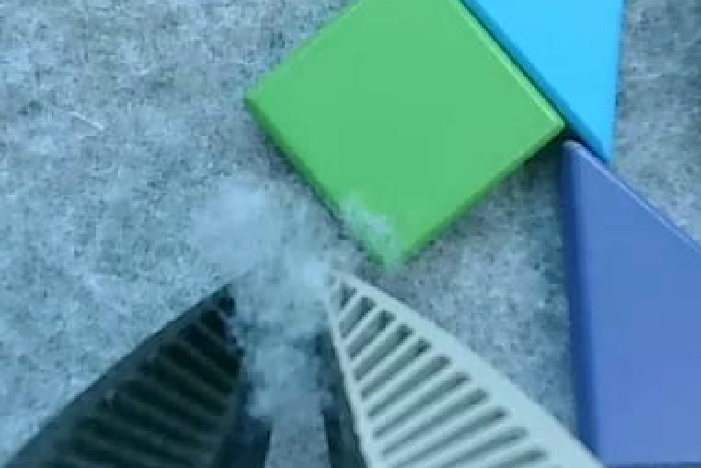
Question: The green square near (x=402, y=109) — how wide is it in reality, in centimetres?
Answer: 3.4 centimetres

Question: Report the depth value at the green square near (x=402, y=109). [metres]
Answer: 0.121 metres

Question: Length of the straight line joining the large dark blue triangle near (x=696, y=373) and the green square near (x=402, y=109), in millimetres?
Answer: 54 millimetres

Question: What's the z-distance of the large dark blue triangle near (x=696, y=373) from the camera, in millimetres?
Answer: 115 millimetres

